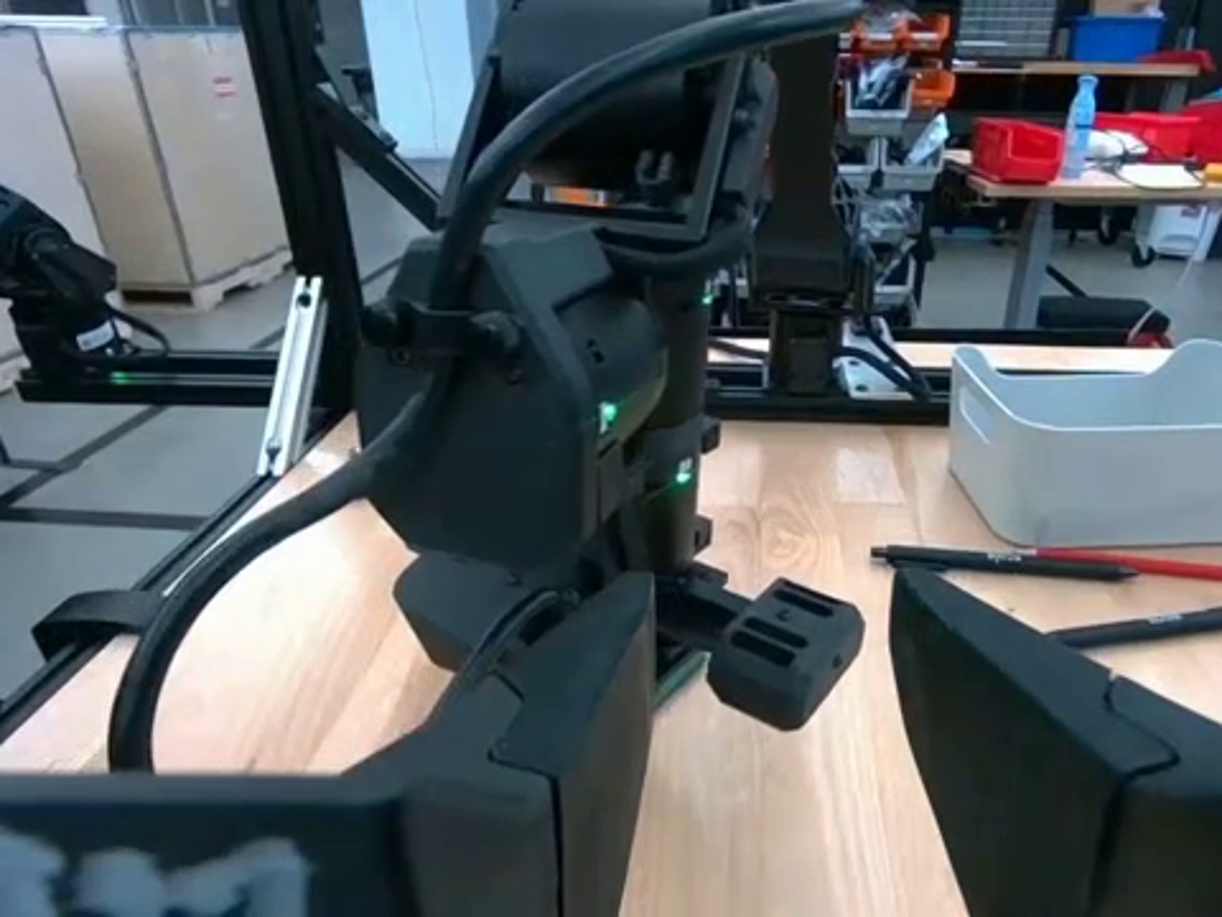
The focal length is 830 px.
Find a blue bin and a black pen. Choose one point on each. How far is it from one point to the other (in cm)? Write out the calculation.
Blue bin: at (1113, 39), depth ≈ 354.9 cm
Black pen: at (989, 561), depth ≈ 45.8 cm
Offset in the image plane ≈ 253.2 cm
Depth offset = 354.9 - 45.8 = 309.1 cm
Distance = sqrt(offset in the image plane^2 + depth offset^2) = sqrt(253.2^2 + 309.1^2) = 399.6 cm
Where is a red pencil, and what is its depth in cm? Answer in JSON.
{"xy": [1154, 564], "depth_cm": 45.6}
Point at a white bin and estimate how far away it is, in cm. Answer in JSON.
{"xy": [1098, 459], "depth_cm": 44.6}
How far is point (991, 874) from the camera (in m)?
0.077
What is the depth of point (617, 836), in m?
0.080
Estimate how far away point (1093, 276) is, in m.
3.828
